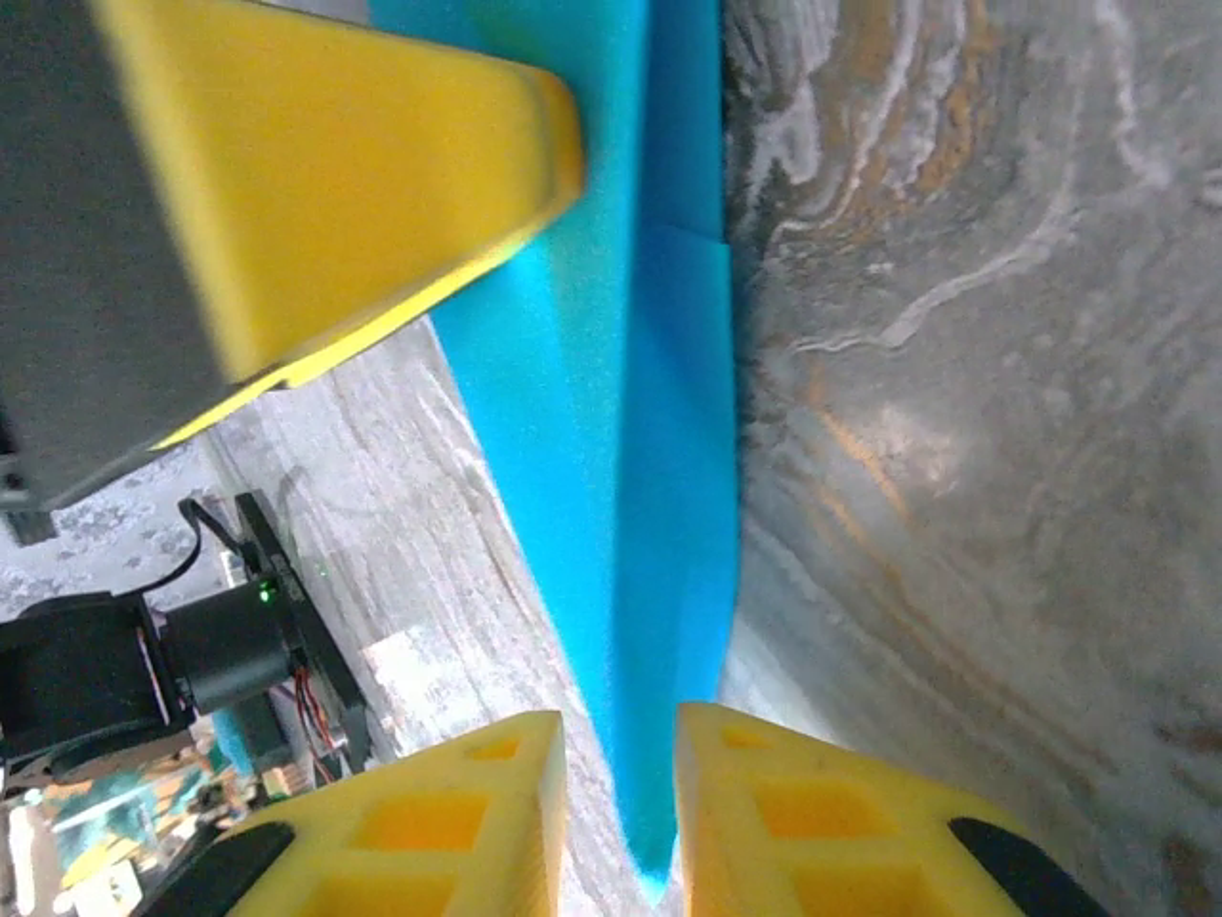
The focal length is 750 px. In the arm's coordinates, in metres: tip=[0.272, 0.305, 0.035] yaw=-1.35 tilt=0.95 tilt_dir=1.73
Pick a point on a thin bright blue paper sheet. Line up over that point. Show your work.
Thin bright blue paper sheet: at (592, 354)
Where the gripper would land: (726, 684)
Offset right in the picture ~ -0.019 m
Offset up in the picture ~ 0.044 m
Picture right, in the arm's axes = (cos(yaw), sin(yaw)) = (cos(-1.35), sin(-1.35)) = (0.219, -0.976)
Picture up, in the arm's axes = (-sin(yaw), cos(yaw)) = (0.976, 0.219)
Move = offset right * picture right + offset up * picture up = -0.019 * (0.219, -0.976) + 0.044 * (0.976, 0.219) = (0.039, 0.028) m
Target = tip + move = (0.272, 0.305) + (0.039, 0.028) = (0.311, 0.333) m
Length of the move = sqrt(0.039**2 + 0.028**2) = 0.048 m
Lined up to begin with (within 0.02 m)? 0.048 >= 0.02, so no
